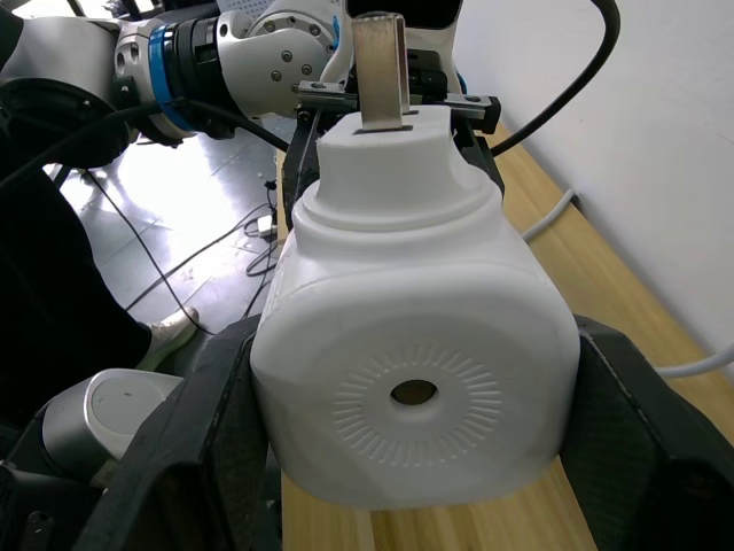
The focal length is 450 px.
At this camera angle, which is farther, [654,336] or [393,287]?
[654,336]

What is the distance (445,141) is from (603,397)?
0.159ft

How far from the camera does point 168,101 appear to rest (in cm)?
24.2

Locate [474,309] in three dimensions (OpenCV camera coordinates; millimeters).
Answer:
(17, 5, 69)

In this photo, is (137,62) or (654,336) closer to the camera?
(137,62)

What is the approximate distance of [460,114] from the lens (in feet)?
0.564

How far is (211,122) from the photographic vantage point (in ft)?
0.839

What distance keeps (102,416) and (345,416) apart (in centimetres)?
31.7

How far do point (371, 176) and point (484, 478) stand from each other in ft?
0.205

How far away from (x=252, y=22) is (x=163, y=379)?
12.26 inches

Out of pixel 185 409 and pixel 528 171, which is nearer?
pixel 185 409

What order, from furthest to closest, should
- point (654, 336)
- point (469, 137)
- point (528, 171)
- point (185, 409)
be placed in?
point (528, 171)
point (654, 336)
point (469, 137)
point (185, 409)

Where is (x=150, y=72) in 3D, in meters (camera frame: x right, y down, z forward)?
(-0.117, -0.110, 0.239)

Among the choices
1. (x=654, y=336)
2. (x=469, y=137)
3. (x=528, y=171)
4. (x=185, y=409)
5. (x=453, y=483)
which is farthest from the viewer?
(x=528, y=171)

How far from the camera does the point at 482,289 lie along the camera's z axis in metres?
0.068

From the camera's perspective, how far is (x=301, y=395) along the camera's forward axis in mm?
76

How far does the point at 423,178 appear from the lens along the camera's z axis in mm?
73

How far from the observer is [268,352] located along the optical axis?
2.85 inches

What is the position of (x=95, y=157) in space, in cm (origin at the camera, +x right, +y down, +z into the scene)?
(-16.5, -7.2, 27.0)

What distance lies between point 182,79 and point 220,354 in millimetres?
213

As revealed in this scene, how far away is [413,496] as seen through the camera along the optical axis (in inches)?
3.52

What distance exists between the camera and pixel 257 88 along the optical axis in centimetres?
24.0
